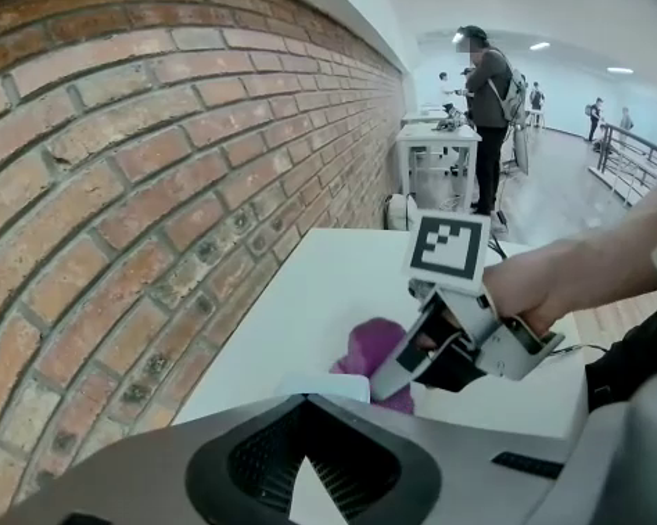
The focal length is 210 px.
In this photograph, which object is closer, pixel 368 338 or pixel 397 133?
pixel 368 338

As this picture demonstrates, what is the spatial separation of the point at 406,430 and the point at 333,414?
31mm

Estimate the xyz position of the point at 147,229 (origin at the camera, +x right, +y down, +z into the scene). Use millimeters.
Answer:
(-241, -54, 227)

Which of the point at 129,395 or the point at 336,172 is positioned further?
the point at 336,172

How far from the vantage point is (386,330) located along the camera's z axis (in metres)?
0.23

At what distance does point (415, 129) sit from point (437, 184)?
1105mm

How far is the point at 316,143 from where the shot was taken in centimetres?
62.6

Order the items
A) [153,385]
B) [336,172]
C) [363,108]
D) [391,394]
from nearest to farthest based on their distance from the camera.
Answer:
[391,394] < [153,385] < [336,172] < [363,108]

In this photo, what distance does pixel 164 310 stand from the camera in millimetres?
248

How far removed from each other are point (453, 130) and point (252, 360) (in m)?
2.03

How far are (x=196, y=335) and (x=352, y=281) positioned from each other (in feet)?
1.03

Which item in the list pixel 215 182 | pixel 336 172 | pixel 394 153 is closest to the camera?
pixel 215 182

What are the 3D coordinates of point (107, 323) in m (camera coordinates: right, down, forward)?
(-0.275, 0.067, 0.172)

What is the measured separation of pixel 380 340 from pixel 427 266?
0.342 ft

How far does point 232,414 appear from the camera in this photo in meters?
0.07

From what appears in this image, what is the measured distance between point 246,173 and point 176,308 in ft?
0.92

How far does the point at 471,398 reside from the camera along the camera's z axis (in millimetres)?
234

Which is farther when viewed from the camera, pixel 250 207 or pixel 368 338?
pixel 250 207

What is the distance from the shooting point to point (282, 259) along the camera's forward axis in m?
0.51

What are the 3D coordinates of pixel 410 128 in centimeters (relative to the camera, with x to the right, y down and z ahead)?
(76.7, -124.2, 177.7)

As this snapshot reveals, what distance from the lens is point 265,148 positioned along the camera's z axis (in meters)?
0.43

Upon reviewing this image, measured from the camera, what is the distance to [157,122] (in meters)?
0.22

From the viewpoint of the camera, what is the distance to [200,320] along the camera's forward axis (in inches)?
12.00
